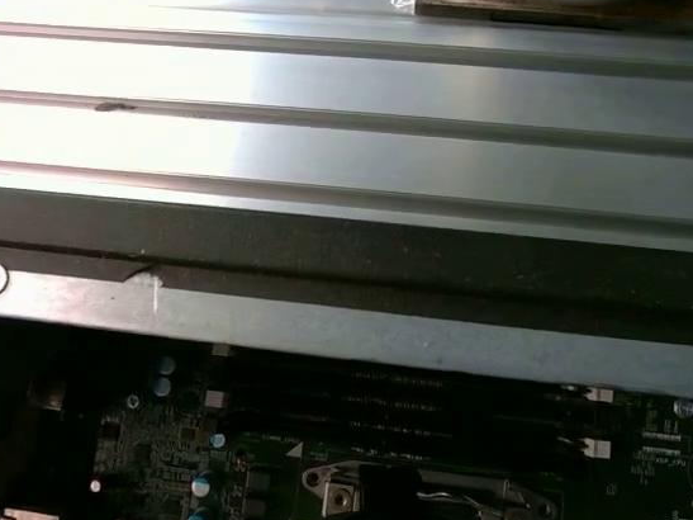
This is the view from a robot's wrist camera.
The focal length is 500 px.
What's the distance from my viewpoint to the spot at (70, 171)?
Roughly 26.4 centimetres.
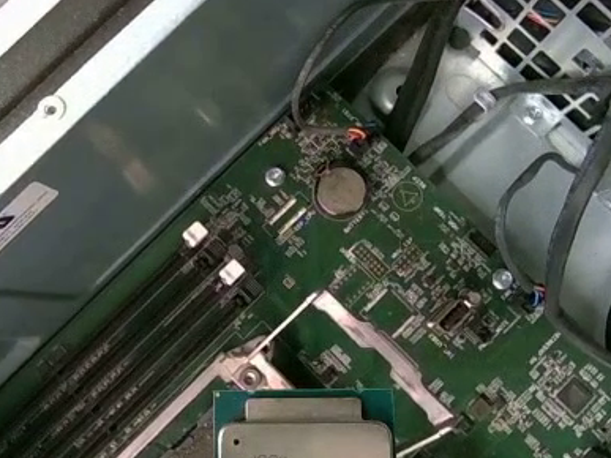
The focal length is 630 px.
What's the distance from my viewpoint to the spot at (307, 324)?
Roughly 25.3 centimetres.
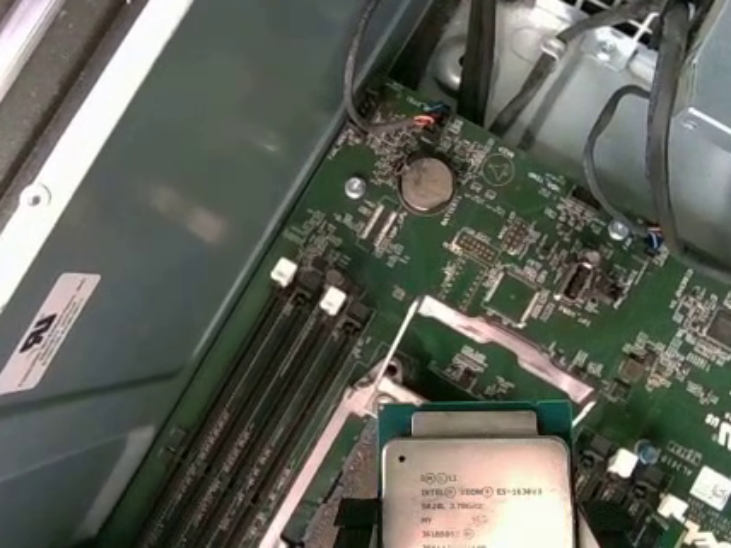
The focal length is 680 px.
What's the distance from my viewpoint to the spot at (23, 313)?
Roughly 14.3 centimetres.
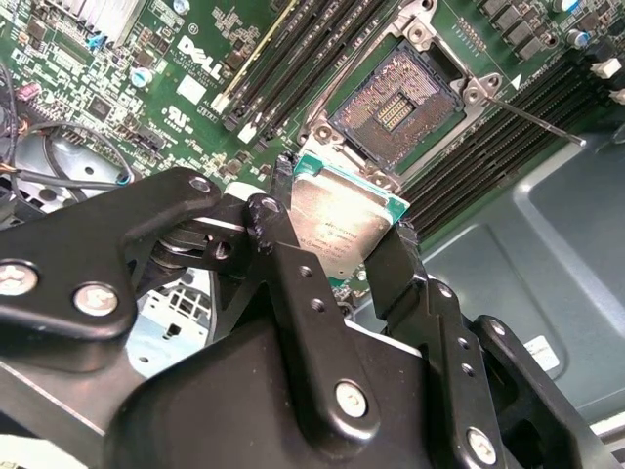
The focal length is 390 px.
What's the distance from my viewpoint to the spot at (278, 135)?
Roughly 23.2 centimetres.
